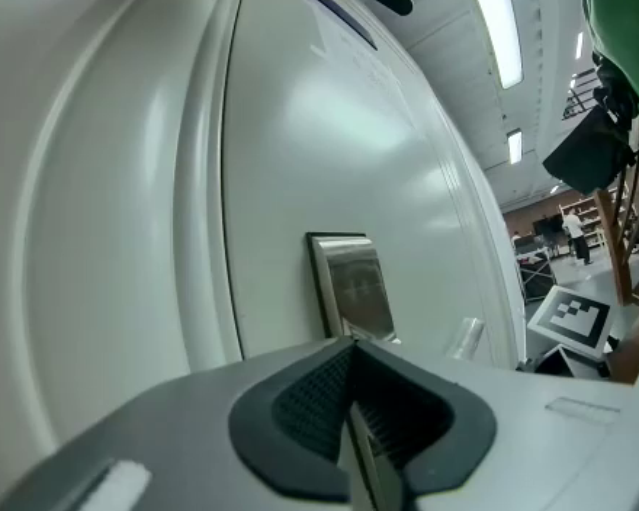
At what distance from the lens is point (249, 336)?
0.13 meters

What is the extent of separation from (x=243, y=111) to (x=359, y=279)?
173mm

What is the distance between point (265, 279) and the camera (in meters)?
0.14

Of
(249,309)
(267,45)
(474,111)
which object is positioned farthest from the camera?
(474,111)

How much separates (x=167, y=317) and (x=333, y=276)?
0.366 ft

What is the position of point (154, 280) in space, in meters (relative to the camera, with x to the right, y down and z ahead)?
(-0.079, 0.013, 0.095)

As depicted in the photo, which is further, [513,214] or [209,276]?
[513,214]

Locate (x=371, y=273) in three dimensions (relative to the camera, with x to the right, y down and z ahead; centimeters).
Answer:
(4.7, 1.7, 19.7)

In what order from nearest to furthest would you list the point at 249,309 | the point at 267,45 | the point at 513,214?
1. the point at 249,309
2. the point at 267,45
3. the point at 513,214

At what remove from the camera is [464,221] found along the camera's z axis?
1.792 feet

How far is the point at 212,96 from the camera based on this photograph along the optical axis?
0.445ft

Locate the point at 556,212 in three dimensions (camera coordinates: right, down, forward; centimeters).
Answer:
(512.1, -82.9, 305.7)

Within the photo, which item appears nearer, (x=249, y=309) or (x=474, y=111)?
(x=249, y=309)

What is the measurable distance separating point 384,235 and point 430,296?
131mm

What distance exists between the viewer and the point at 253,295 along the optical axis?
0.449ft

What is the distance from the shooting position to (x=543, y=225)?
3258mm

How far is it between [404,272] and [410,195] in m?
0.15

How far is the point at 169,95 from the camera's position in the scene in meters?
0.11

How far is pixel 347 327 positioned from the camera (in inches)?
6.50

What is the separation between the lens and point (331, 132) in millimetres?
229

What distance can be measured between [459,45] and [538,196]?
4.53 m

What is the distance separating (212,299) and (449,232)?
46.6cm

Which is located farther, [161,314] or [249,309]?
[249,309]
